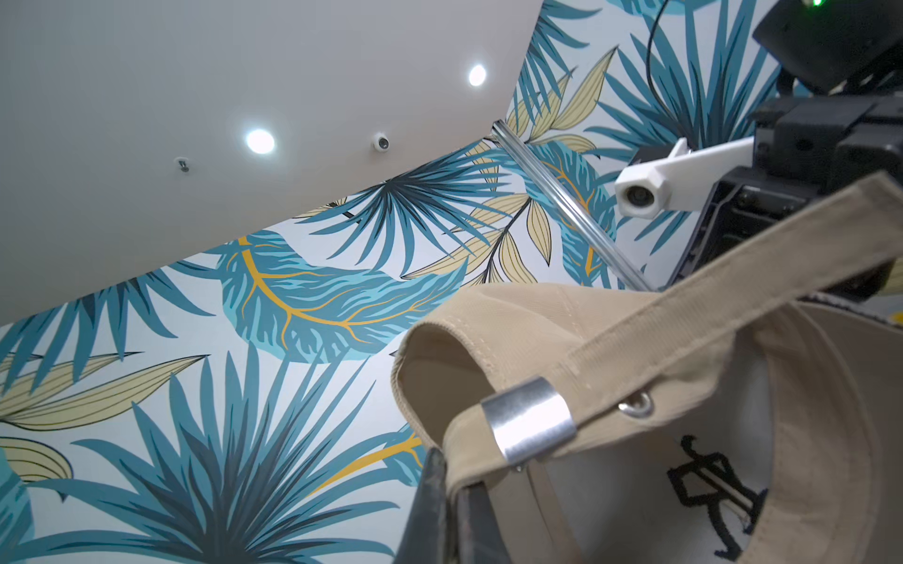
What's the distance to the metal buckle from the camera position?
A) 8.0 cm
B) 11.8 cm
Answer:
A) 8.0 cm
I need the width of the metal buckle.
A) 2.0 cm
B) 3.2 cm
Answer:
A) 2.0 cm
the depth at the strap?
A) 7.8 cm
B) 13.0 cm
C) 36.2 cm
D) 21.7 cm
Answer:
A) 7.8 cm
